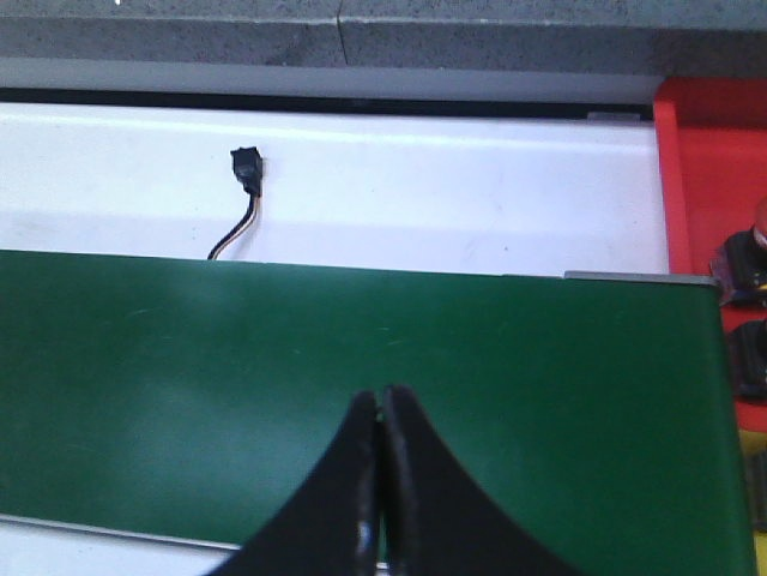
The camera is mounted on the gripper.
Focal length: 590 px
[request] Actual length of the small black connector at pixel column 246, row 159, please. A rough figure will do.
[reply] 37 mm
